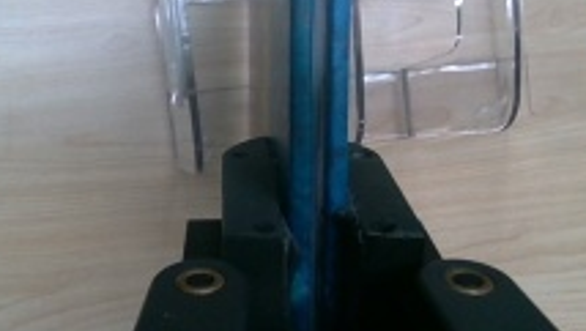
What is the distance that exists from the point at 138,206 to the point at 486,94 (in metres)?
0.25

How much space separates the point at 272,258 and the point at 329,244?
1.2 centimetres

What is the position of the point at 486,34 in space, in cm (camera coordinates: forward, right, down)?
(42.8, 13.2, -9.1)

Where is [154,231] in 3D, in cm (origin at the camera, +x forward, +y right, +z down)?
(37.3, -8.9, 4.2)

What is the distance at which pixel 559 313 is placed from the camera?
0.46 metres

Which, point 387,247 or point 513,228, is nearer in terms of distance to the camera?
point 387,247

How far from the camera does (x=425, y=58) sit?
416mm

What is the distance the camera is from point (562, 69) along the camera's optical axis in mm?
446

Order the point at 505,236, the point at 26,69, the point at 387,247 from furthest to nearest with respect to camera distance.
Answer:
1. the point at 505,236
2. the point at 26,69
3. the point at 387,247

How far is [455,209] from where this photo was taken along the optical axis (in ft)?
1.41

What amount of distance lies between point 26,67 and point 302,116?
0.31 meters

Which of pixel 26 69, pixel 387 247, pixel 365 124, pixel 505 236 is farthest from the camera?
pixel 505 236

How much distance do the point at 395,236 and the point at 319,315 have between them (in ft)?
0.06

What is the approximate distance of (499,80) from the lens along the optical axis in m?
0.43

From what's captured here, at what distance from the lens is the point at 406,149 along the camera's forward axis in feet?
1.36

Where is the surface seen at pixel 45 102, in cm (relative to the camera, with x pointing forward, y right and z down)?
(35.2, -15.2, -3.9)

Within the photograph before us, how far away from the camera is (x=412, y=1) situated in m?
0.41

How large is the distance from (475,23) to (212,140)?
7.87 inches

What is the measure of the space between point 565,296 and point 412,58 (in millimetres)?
212

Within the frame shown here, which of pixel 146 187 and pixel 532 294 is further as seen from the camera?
pixel 532 294

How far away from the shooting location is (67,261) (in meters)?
0.36

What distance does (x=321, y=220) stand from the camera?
9.4cm

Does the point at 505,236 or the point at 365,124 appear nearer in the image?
the point at 365,124
